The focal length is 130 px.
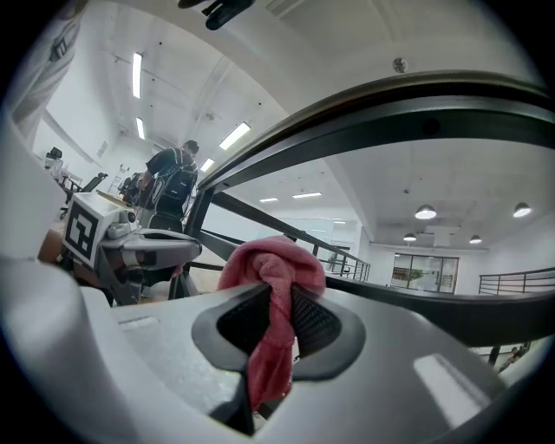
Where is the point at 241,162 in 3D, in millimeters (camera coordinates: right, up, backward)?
(-100, 132, -298)

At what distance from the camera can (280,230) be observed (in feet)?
3.293

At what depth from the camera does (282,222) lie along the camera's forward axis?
0.992 meters

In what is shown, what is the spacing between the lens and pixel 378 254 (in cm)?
527.1

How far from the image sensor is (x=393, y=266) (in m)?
4.665

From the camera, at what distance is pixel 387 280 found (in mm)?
4622

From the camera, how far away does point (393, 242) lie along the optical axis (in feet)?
16.192

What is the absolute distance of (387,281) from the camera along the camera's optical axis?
4.601 m

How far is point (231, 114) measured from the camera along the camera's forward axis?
8.319 feet

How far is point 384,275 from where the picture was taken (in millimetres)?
4777
